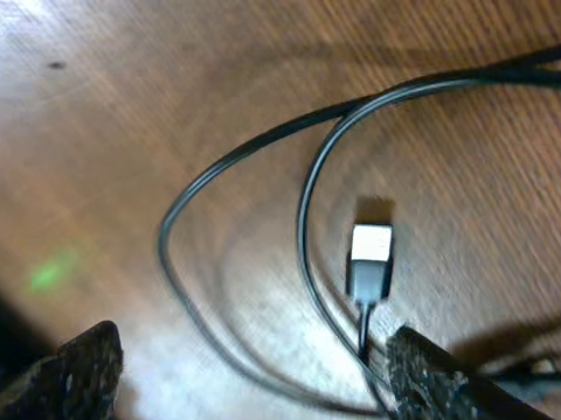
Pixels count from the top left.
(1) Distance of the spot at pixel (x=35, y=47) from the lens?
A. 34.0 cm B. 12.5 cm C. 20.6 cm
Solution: B
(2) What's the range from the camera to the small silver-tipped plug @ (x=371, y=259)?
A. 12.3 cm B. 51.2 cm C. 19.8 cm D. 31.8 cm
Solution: A
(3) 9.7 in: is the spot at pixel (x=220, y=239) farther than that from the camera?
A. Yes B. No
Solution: B
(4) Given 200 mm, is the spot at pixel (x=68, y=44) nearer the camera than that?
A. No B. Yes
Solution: B
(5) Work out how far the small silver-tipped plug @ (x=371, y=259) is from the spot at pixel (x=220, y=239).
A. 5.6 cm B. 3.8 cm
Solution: A
